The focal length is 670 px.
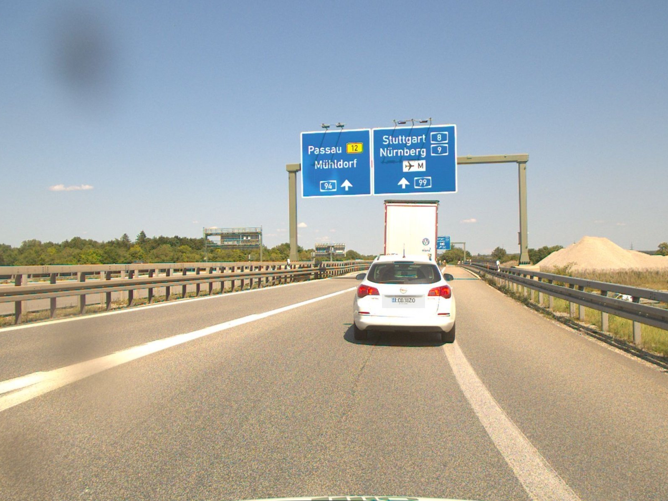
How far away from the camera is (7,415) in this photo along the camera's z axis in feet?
21.1

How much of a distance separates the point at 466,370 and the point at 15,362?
6.04m

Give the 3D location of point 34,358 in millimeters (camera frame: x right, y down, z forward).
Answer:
(-4178, 1433, 9370)

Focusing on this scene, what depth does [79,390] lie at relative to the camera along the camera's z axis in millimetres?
7165

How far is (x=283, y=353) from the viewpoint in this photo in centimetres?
1024

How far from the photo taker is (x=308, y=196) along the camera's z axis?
43687 millimetres

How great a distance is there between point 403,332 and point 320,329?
134 inches

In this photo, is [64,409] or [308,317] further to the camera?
[308,317]

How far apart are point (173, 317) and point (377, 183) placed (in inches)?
1118

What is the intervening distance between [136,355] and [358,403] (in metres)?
4.18

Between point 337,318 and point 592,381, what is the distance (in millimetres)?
8082

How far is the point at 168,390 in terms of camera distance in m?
7.38

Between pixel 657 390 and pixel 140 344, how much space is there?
24.6 feet

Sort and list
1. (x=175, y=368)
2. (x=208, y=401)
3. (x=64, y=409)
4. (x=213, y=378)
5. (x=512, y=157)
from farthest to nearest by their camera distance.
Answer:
(x=512, y=157) > (x=175, y=368) > (x=213, y=378) > (x=208, y=401) > (x=64, y=409)

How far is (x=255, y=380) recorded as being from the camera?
803 centimetres

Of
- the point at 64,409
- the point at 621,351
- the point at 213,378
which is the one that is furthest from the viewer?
the point at 621,351

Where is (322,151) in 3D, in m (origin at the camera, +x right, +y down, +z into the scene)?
(-0.74, -6.10, 43.58)

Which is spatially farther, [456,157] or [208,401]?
[456,157]

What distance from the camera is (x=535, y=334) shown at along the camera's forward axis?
13.3 m

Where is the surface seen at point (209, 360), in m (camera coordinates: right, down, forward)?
(-1.73, 1.47, 9.41)

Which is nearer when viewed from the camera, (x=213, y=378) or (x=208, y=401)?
(x=208, y=401)

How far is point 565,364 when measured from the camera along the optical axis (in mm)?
9757

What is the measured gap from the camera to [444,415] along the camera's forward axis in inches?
257
